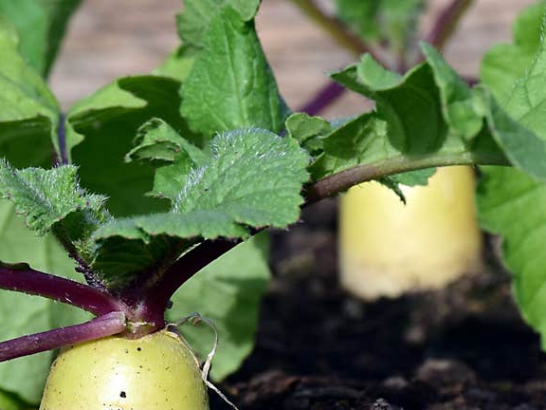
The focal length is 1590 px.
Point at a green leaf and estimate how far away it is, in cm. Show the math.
Pixel: (228, 192)
Opposite edges: (98, 239), (306, 158)
Apparent span = sqrt((306 - 98)**2 + (239 - 158)**2) = 223 px
Physical span ~ 6.7 cm
Distance = focal length * physical span / apparent span = 1590 * 6.7 / 223 = 47.8 cm
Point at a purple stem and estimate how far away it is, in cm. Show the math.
Pixel: (179, 278)
Opposite edges: (138, 317), (230, 239)
Apparent span = sqrt((230 - 138)**2 + (317 - 239)**2) = 121 px
Physical span ~ 3.9 cm
Distance = focal length * physical span / apparent span = 1590 * 3.9 / 121 = 51.2 cm
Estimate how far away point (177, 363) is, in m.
0.51
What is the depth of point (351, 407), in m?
0.58
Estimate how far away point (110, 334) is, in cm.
50.6
